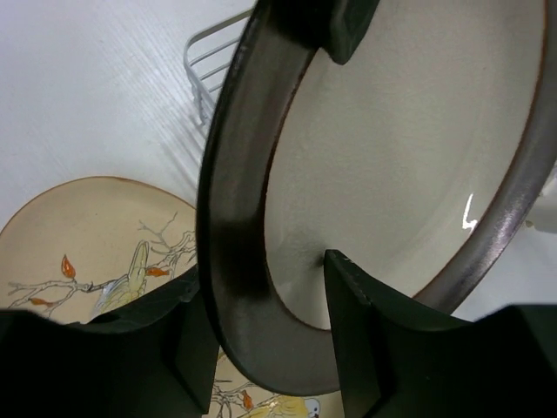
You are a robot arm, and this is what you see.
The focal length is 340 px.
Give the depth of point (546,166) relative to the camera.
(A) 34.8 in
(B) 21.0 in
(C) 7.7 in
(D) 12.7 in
C
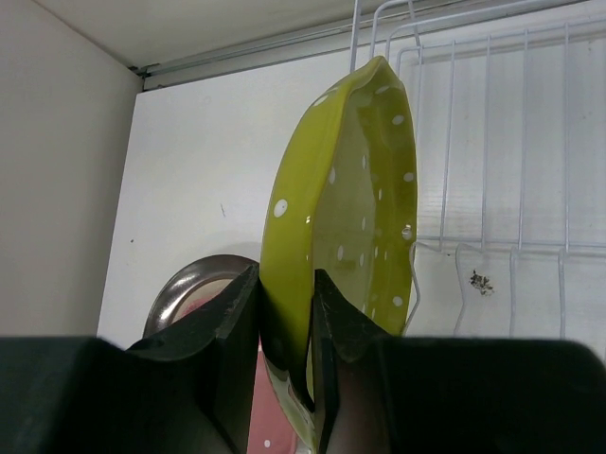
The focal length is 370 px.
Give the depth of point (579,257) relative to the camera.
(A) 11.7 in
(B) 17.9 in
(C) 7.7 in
A
